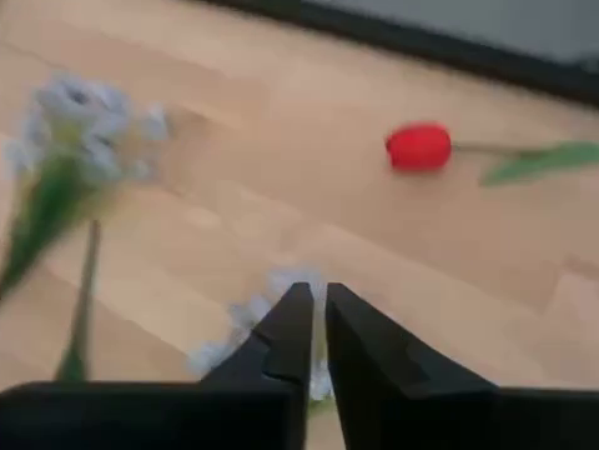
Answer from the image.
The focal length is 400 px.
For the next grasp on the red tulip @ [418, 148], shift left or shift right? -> The answer is right.
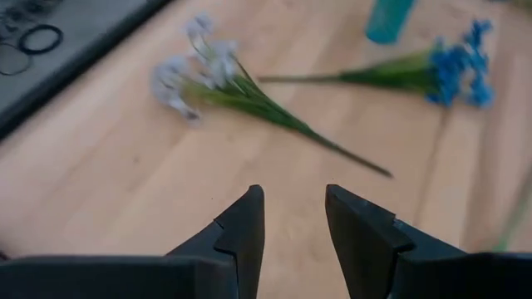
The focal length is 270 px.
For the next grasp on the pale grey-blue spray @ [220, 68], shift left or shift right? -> The answer is left.
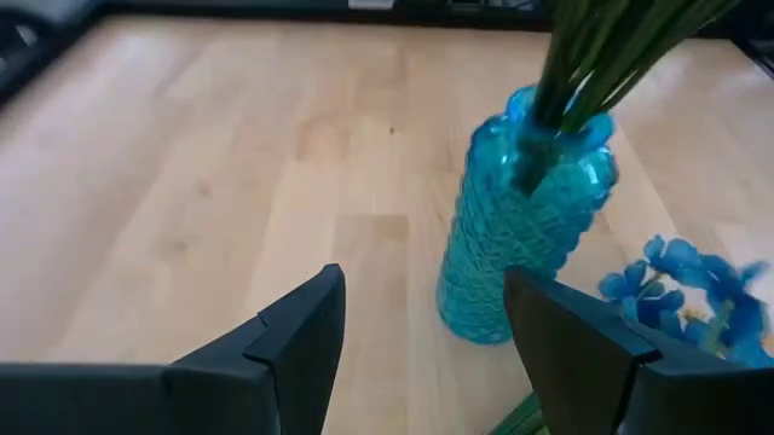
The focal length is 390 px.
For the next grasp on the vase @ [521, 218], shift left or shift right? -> The answer is right.
